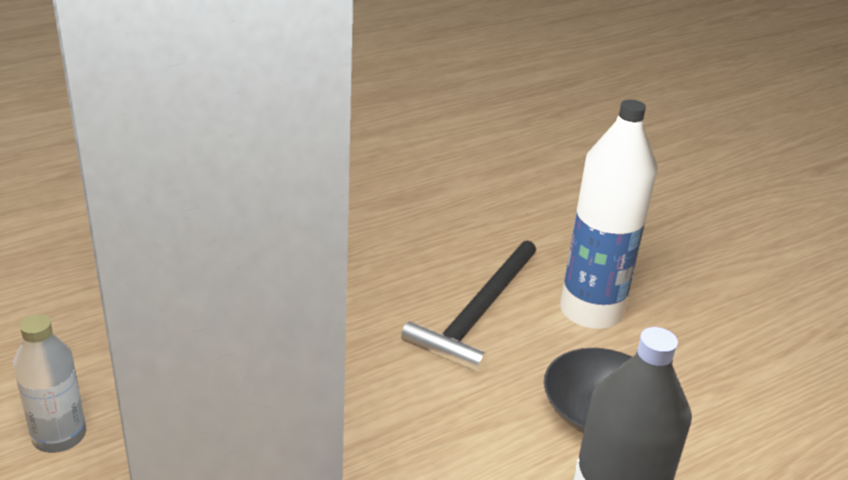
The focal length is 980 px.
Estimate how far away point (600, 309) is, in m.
1.30
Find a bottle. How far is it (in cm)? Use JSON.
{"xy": [609, 221], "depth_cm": 121.9}
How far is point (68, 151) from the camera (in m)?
1.60
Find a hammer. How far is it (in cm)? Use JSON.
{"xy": [469, 316], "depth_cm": 128.2}
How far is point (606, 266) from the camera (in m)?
1.26
